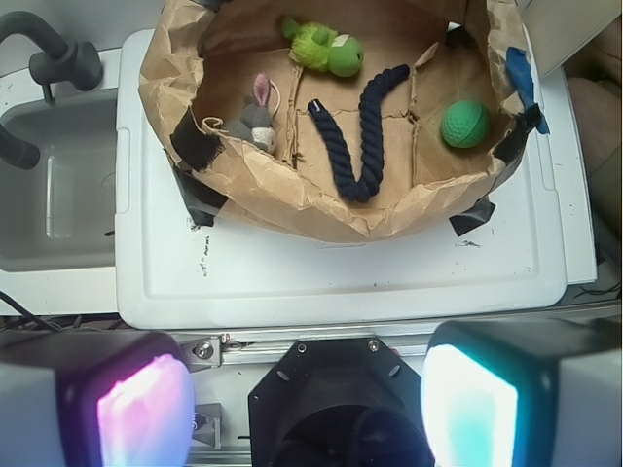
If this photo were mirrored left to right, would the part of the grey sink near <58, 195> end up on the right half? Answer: yes
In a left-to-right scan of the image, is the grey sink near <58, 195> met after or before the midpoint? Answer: before
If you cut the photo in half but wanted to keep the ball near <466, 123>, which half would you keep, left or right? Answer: right
